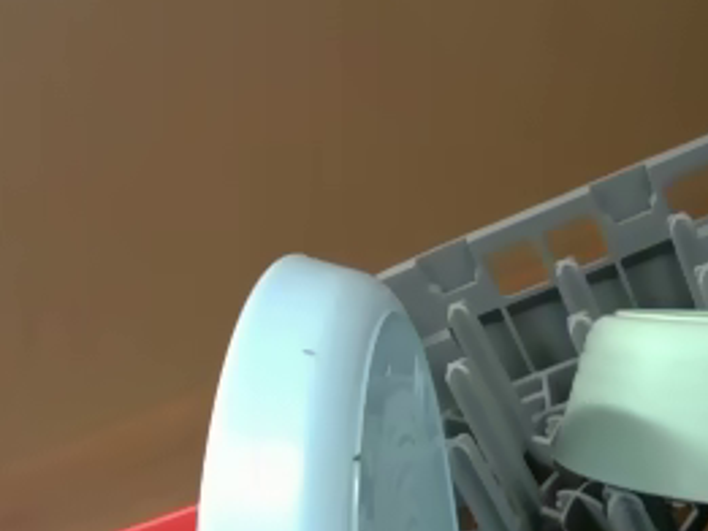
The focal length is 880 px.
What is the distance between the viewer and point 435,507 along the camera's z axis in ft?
0.807

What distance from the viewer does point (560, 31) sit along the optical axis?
545 millimetres

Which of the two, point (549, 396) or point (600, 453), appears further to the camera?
point (549, 396)

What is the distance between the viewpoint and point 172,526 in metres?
0.518

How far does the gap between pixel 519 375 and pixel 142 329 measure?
34.2cm

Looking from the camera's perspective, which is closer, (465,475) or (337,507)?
(337,507)

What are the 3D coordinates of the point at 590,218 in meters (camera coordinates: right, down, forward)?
(0.120, -0.024, 0.432)

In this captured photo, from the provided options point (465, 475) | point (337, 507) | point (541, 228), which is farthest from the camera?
point (541, 228)

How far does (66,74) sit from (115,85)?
32mm

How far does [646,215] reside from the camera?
408 millimetres

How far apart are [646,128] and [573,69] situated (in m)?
0.063

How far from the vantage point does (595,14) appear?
53.7cm

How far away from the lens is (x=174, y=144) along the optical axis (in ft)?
2.044

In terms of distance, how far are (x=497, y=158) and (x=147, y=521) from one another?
0.324 meters

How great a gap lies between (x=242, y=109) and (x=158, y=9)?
80 millimetres

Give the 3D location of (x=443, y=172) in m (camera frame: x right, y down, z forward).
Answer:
(0.063, -0.063, 0.597)

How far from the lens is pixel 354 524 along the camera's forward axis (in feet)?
0.586

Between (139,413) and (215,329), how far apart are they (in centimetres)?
10.4

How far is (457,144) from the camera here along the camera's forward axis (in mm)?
587

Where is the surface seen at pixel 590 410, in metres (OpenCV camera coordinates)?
(0.072, 0.044, 0.261)

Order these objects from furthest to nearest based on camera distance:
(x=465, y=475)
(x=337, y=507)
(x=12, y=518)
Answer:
(x=12, y=518), (x=465, y=475), (x=337, y=507)

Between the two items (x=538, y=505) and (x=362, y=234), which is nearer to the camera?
(x=538, y=505)

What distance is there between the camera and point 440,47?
1.846 feet
